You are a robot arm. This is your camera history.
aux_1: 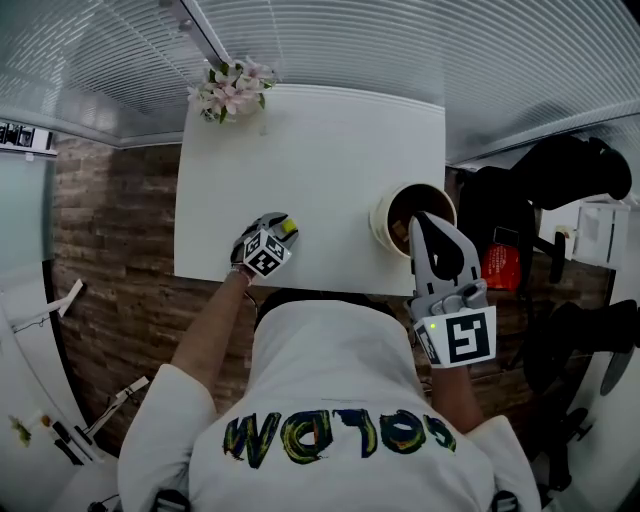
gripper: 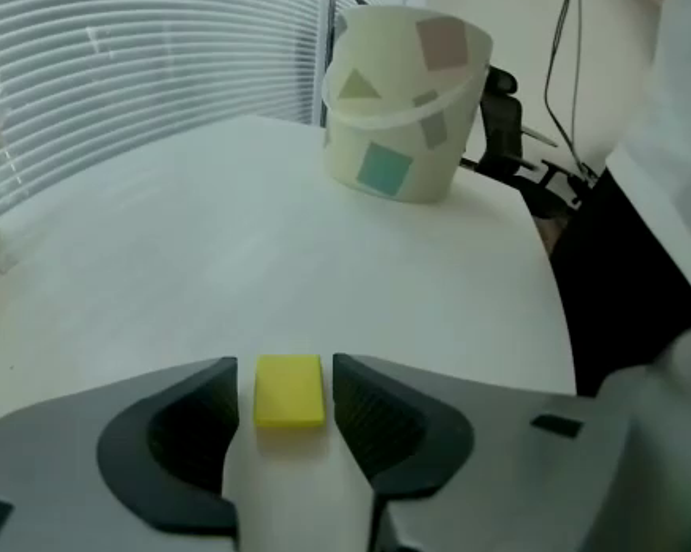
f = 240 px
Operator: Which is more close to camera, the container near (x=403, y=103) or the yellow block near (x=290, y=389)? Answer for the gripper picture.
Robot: yellow block
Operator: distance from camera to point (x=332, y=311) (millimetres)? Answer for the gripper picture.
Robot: 145
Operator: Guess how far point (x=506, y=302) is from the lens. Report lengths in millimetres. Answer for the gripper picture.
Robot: 180
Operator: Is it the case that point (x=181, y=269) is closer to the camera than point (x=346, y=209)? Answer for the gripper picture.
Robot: yes
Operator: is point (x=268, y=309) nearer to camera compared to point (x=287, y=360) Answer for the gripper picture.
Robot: no
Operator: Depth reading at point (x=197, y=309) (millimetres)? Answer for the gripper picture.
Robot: 124
